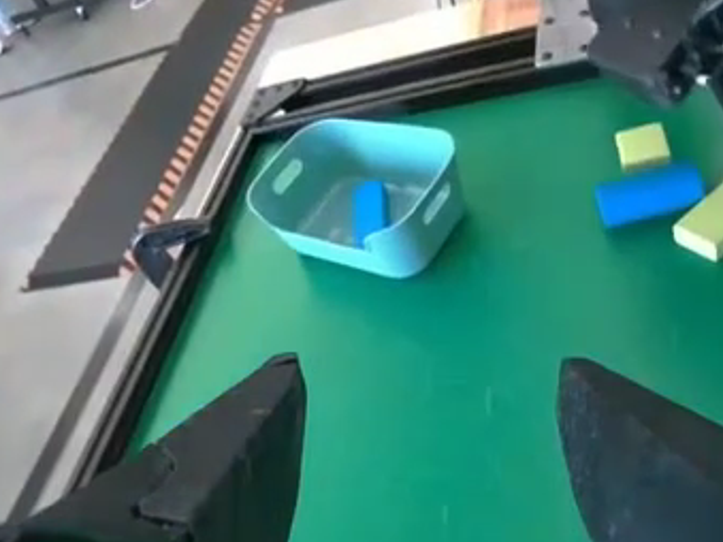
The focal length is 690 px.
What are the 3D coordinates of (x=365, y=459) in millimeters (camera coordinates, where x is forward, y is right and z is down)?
(409, 3, 111)

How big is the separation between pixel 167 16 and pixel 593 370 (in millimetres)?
4190

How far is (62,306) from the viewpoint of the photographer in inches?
92.98

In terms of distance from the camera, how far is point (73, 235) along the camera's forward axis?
2655 millimetres

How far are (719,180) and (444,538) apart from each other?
0.28 metres

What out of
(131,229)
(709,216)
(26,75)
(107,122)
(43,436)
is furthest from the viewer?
(26,75)

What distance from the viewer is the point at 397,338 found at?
464mm

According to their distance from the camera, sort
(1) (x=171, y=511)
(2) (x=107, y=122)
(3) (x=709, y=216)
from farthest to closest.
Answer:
(2) (x=107, y=122), (3) (x=709, y=216), (1) (x=171, y=511)

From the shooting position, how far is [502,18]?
2.150ft

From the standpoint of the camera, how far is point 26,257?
2.70m

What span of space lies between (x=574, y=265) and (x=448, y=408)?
0.408 feet

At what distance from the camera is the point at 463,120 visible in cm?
59.1

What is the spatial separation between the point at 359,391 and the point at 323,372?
0.118ft

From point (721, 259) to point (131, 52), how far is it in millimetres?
3792

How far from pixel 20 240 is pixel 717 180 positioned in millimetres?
2873

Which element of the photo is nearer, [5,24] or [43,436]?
[43,436]

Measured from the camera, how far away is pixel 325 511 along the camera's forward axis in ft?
1.31

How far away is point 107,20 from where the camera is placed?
4.24 meters

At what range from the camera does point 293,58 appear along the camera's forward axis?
2.599ft

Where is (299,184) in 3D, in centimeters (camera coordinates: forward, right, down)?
(57.1, -5.1, -7.1)

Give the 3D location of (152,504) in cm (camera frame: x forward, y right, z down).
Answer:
(6.2, -1.9, 2.1)

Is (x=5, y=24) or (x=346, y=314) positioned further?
(x=5, y=24)

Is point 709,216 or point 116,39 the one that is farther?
point 116,39
